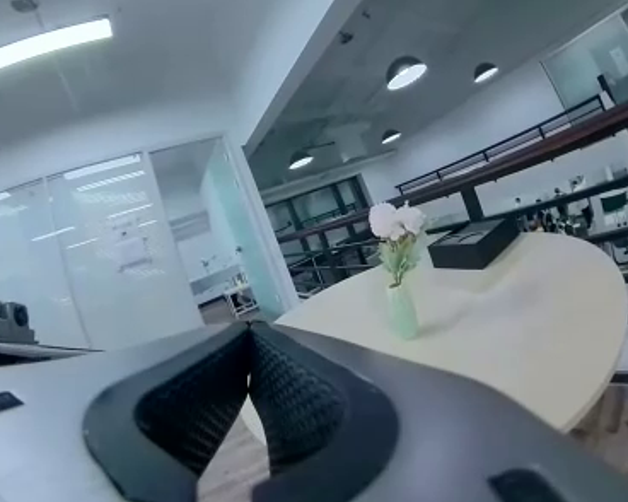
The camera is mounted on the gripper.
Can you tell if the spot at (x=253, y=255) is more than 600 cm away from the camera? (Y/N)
N.
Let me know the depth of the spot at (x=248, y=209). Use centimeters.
Roughly 258.3 cm from the viewpoint.
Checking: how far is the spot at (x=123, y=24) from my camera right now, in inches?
It's about 55.0 in away.
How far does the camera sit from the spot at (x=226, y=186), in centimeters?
279.6 cm or so.
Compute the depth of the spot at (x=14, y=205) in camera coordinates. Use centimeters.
141.7 cm from the camera.
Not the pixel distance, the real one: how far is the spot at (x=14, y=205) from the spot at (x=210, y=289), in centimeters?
I get 300.5 cm.
